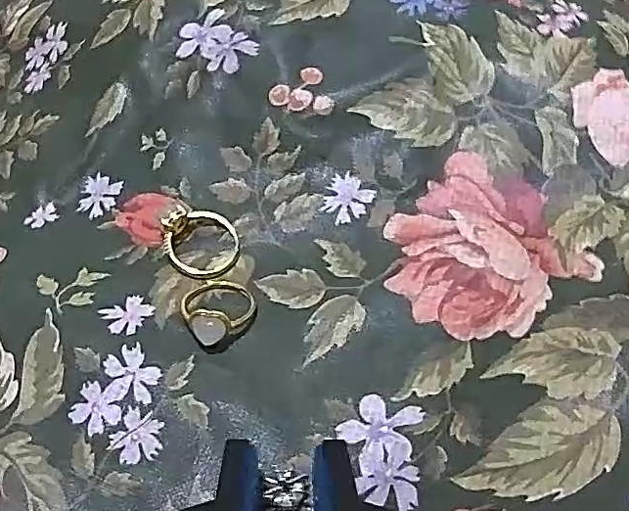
<question>How far is the spot at (188, 425) from where the picture was taken? Report lengths in m.</question>
<answer>That's 0.130 metres.</answer>
<question>Is the spot at (323, 249) nearer to the camera than the spot at (238, 404), or the other way round?</question>
<answer>I'd say the spot at (238, 404).</answer>
<question>Give the depth of the spot at (437, 246) relative to the camera. Report lengths in m.</question>
<answer>I'd say 0.156 metres.</answer>
